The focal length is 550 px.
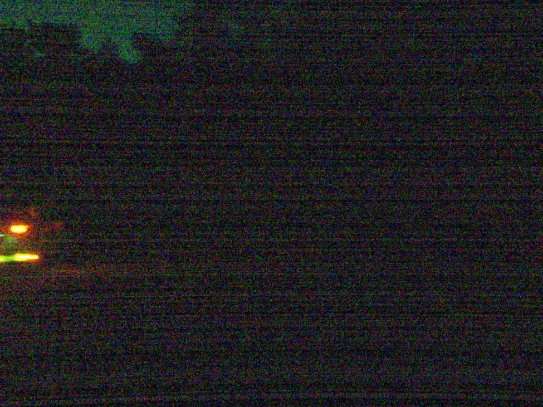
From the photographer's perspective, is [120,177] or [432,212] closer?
[432,212]

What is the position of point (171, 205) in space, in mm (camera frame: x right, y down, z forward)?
(-4065, 71, 23864)

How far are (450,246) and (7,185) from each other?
3131cm

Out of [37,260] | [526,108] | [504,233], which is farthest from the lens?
[526,108]

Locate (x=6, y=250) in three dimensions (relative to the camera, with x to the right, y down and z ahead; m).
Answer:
(-5.55, 0.97, 12.73)

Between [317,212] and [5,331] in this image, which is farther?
[317,212]

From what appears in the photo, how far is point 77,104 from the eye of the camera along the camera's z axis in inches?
2566

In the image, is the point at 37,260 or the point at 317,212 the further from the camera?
the point at 317,212

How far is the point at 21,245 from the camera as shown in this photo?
12.7 m

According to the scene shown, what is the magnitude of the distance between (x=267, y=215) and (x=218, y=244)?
259cm

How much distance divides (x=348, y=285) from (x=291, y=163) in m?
13.4

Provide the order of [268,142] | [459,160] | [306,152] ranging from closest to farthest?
[459,160], [306,152], [268,142]

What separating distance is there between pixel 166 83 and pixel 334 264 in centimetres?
5016

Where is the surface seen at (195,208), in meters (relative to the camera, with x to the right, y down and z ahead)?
(-2.93, 0.20, 22.62)

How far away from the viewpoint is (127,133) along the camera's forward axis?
123ft

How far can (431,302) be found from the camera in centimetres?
856

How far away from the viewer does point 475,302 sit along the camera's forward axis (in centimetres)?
855

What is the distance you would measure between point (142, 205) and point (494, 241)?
16.7m

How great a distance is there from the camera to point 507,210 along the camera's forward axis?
45.3ft

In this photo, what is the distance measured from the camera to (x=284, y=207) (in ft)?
63.4

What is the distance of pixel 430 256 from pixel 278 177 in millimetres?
10526

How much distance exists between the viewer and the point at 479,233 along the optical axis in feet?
46.1

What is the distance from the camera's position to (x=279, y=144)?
1038 inches
